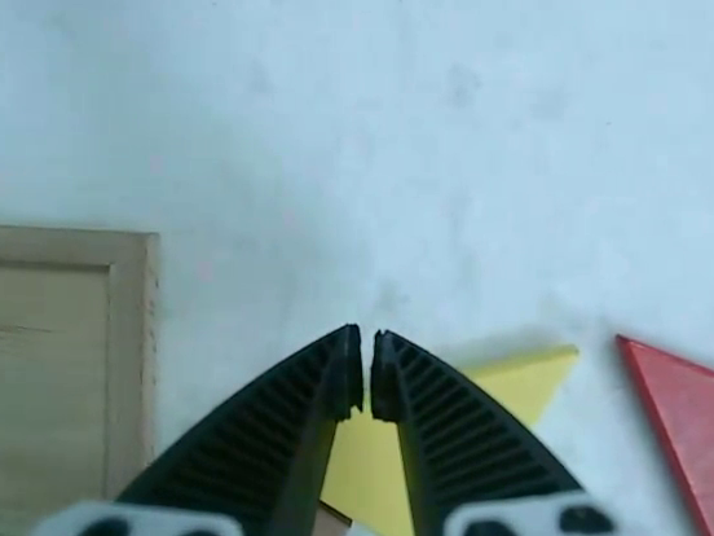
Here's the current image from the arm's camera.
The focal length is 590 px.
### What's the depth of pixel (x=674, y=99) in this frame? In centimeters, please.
It's about 15.0 cm away.

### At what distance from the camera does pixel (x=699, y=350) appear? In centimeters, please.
Around 15.6 cm.

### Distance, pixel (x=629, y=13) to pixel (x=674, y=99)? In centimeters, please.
I get 2.5 cm.

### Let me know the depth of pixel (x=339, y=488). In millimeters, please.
Pixel (x=339, y=488) sits about 163 mm away.

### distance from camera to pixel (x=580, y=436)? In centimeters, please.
Approximately 16.2 cm.

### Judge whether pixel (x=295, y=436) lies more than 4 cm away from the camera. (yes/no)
yes

